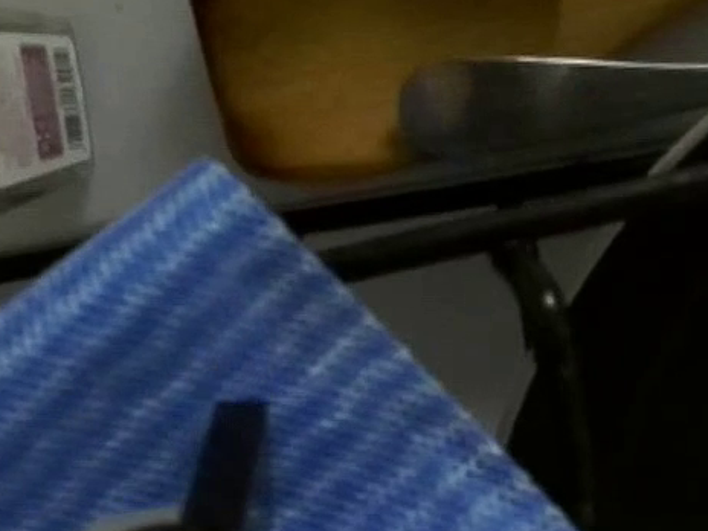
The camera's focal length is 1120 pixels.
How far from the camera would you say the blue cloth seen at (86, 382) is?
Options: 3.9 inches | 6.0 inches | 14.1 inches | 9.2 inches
6.0 inches

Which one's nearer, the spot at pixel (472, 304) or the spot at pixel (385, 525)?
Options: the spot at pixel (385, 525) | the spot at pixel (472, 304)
the spot at pixel (385, 525)

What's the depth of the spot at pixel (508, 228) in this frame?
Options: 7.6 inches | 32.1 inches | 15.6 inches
7.6 inches

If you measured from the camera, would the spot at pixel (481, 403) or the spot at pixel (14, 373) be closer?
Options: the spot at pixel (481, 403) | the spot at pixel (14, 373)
the spot at pixel (14, 373)

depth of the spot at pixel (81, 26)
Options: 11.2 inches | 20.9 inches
11.2 inches

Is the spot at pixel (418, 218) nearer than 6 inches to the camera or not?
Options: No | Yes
No

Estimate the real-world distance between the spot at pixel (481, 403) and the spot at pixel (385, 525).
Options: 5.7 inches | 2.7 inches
5.7 inches

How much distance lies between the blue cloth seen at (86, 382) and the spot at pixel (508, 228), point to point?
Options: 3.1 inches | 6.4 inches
3.1 inches

